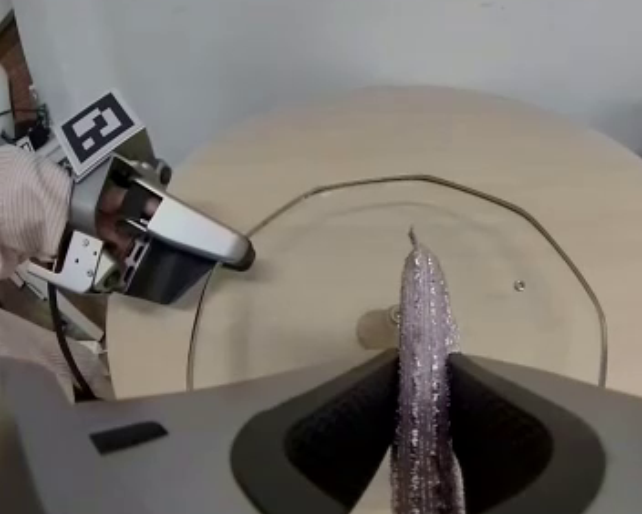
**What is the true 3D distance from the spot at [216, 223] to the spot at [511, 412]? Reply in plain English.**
About 24.0 cm, straight-line.

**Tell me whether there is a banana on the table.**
No, there isn't.

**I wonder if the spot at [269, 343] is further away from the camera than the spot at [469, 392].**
yes

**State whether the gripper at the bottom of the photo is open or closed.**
It is closed around a long, bumpy object.

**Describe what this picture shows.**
A gripper holds a long, bumpy, purplish-grey object shaped like a cucumber over a round wooden table with a clear glass lid on it, while a hand with a second gripper device bearing a black-and-white marker reaches in from the left.

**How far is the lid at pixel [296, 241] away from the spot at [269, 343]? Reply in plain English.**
About 12.5 cm, straight-line.

